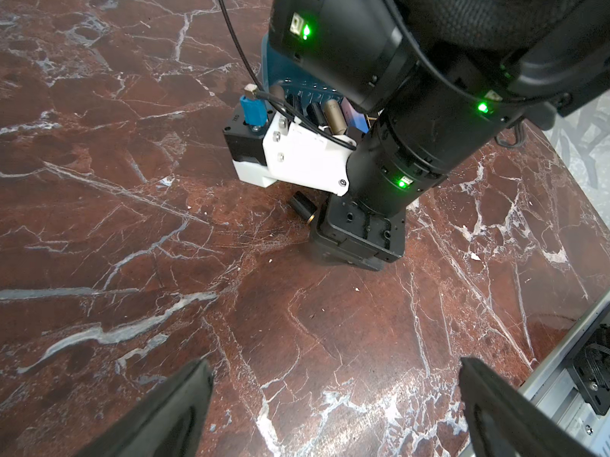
Relative to the gripper, how far over to the left or right is the black lipstick seen at (303, 206)?
Answer: That's 0.031 m left.
How far ahead of the fingertips is the black lipstick seen at (303, 206), measured along the gripper's pointing direction?
Answer: Approximately 0.193 m.
